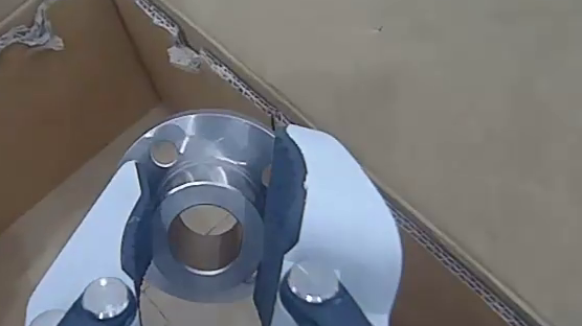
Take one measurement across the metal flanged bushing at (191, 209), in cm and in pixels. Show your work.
True span ≈ 5.2 cm
Edges: (182, 298), (203, 110)
Span in pixels = √((203 − 182)² + (298 − 110)²) = 189 px
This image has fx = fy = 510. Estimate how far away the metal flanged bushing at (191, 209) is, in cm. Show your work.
Depth = focal length × true span / span in pixels = 510 × 5.2 / 189 = 14.0 cm
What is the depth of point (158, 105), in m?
0.425
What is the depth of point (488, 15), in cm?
15.8
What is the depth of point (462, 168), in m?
0.179
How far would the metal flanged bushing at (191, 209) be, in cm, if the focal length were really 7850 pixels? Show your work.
Depth = focal length × true span / span in pixels = 7850 × 5.2 / 189 = 216.0 cm
